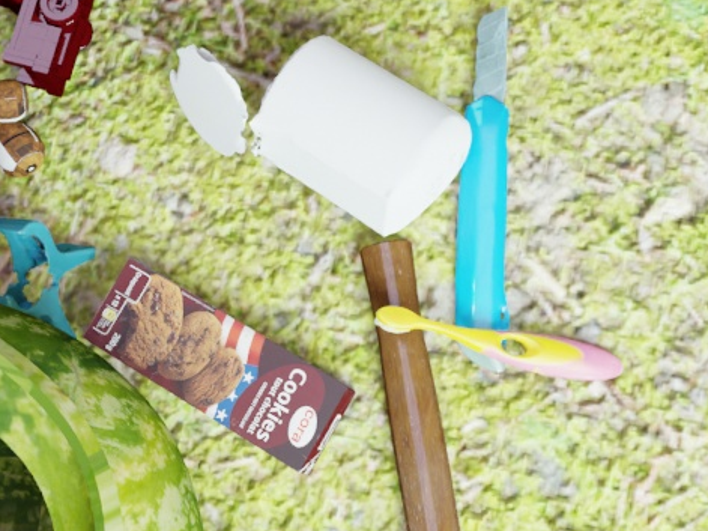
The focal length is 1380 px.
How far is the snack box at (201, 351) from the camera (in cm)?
75.0
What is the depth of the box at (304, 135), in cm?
75.5
